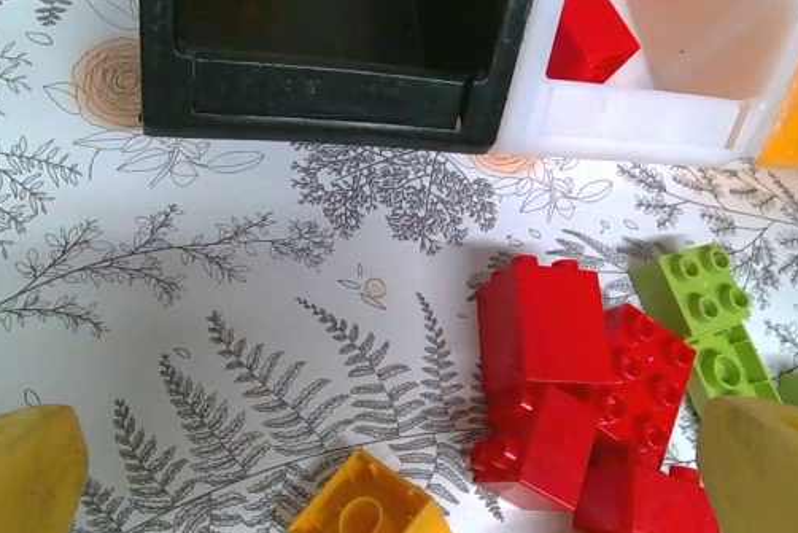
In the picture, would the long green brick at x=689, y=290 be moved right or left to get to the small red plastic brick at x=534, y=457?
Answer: left
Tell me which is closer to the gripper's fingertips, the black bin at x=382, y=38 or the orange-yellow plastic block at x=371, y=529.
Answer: orange-yellow plastic block
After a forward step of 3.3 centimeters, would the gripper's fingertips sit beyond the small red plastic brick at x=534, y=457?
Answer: No.
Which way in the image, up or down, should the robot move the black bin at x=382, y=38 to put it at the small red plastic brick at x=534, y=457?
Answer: down
